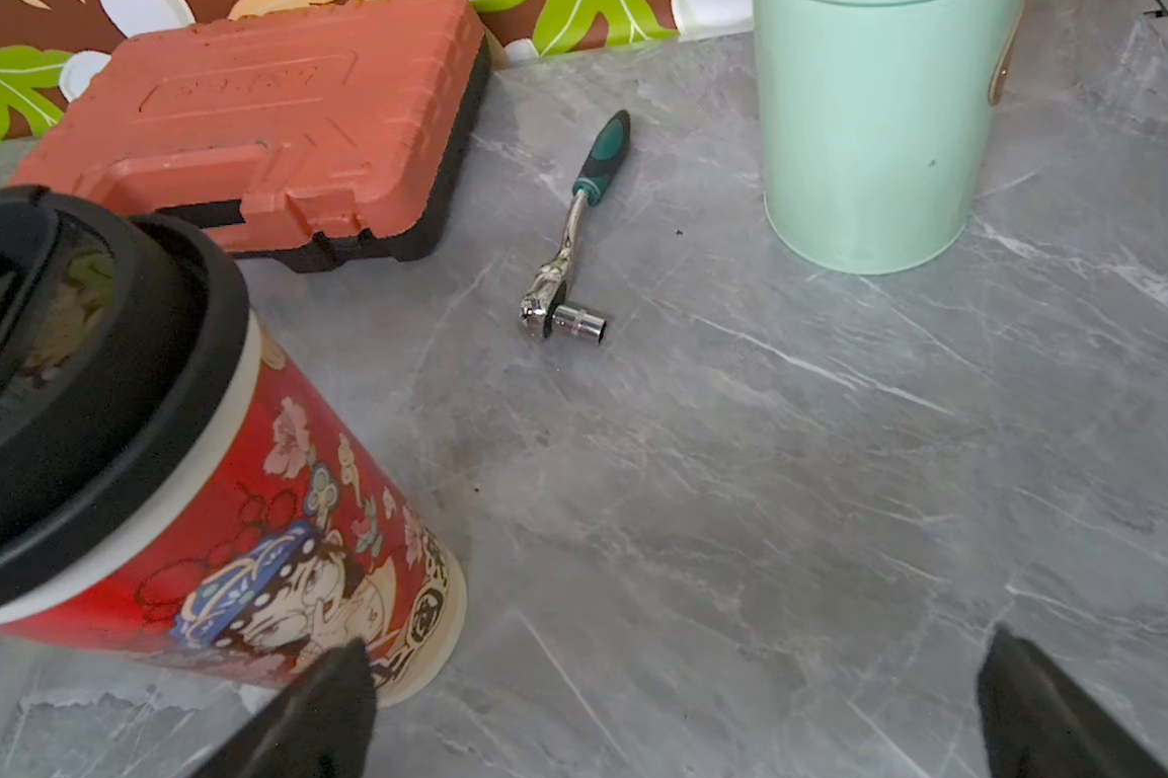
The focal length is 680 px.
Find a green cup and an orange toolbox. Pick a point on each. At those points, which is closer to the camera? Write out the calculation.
Green cup: at (882, 12), depth ≈ 23.4 cm
Orange toolbox: at (289, 127), depth ≈ 38.9 cm
Depths: 23.4 < 38.9
Answer: green cup
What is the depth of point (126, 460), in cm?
12.3
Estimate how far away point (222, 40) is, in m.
0.464
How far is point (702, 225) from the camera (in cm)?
37.1
